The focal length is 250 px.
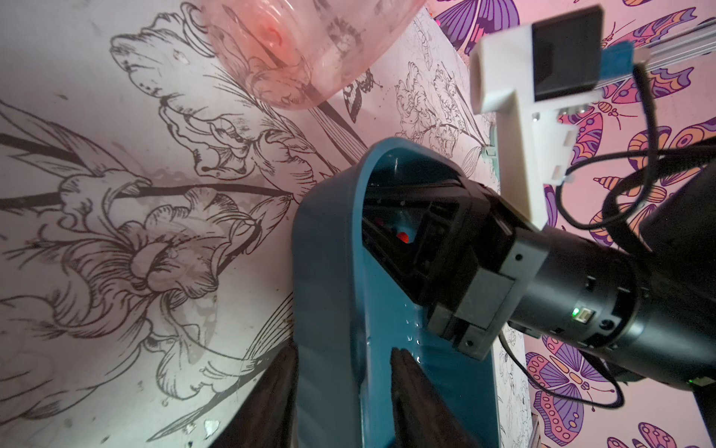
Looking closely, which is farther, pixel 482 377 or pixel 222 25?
pixel 482 377

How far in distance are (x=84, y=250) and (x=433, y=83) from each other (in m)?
0.383

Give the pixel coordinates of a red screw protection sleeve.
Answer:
(403, 235)

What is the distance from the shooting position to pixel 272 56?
0.159 metres

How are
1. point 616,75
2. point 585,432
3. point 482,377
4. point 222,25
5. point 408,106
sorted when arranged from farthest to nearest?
point 585,432
point 408,106
point 482,377
point 222,25
point 616,75

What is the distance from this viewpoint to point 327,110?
0.190m

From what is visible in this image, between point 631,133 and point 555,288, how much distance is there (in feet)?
2.204

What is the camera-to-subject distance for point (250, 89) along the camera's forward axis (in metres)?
0.146

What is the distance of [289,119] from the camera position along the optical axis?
0.538 ft

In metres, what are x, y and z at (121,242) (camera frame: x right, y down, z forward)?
(-0.089, 0.008, 0.100)

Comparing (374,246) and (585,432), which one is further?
(585,432)

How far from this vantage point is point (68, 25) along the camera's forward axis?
95 millimetres

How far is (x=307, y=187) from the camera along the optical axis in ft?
0.554

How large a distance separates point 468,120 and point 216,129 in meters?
0.441

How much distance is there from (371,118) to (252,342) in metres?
0.192

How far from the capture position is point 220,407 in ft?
0.391

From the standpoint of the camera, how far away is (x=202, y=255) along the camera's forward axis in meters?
0.120

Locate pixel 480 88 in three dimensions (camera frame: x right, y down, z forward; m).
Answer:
(0.055, -0.050, 0.102)
